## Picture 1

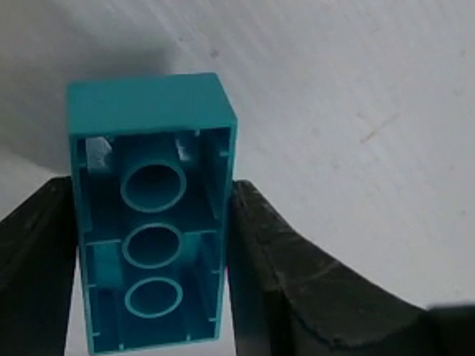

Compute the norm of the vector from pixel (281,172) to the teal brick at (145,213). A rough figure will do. Approximately 5 cm.
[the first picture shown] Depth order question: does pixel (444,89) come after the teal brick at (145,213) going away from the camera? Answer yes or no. Yes.
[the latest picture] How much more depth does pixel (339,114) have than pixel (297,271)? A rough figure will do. Approximately 8 cm.
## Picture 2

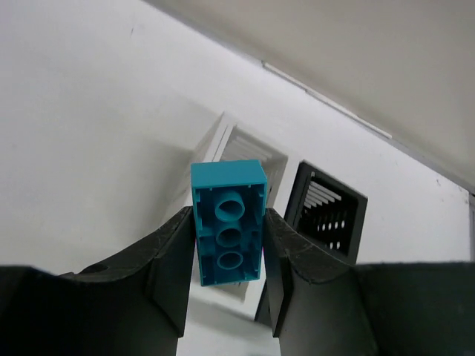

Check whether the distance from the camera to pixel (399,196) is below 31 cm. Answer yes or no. No.
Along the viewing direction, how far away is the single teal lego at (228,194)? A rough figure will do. Approximately 13 cm.
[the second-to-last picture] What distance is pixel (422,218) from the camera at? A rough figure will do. Approximately 20 cm.
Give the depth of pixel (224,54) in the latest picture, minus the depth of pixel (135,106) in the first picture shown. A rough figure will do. 38 cm.
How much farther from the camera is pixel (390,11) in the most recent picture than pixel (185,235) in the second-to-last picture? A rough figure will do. 26 cm.
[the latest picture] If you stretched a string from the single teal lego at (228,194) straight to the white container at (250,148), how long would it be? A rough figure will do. Approximately 23 cm.
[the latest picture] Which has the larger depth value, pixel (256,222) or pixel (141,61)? Pixel (141,61).
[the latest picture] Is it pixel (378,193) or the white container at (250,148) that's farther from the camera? Pixel (378,193).
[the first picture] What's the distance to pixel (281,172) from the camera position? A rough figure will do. Approximately 18 cm.
